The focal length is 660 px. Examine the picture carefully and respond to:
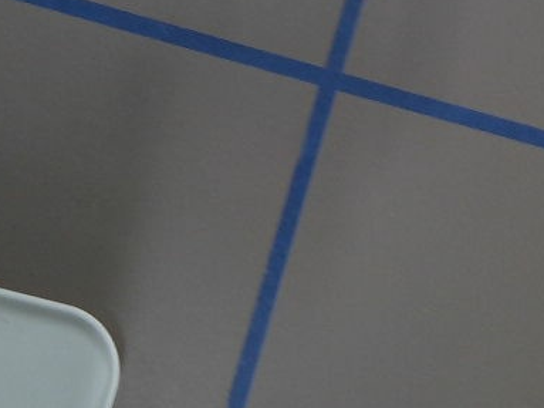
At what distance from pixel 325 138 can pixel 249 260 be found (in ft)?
0.254

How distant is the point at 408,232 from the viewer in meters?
0.362

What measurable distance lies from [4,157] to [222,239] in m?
0.120

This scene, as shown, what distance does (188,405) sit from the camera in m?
0.353

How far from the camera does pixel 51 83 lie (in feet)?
1.099

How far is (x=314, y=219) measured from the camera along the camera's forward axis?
35.5 centimetres

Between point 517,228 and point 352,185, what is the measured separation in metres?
0.096

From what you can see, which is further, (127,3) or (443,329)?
(443,329)

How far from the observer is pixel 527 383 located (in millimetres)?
375

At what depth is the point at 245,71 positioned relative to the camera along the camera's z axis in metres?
0.346

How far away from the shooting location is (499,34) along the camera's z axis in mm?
362

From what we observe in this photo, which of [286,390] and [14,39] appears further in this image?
[286,390]

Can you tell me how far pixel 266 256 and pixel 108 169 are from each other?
9.5 centimetres

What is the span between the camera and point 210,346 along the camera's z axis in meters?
0.353

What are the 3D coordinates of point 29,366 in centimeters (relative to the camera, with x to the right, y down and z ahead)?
(-12.4, 8.3, 33.8)

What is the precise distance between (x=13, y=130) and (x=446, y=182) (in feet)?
0.764

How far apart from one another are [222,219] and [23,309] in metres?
0.111

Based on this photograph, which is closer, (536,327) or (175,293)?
(175,293)

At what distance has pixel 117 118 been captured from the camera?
0.340 metres

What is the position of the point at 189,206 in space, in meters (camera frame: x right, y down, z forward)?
(-0.044, 0.001, 0.347)

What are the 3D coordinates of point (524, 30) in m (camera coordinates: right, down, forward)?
(0.141, -0.097, 0.364)
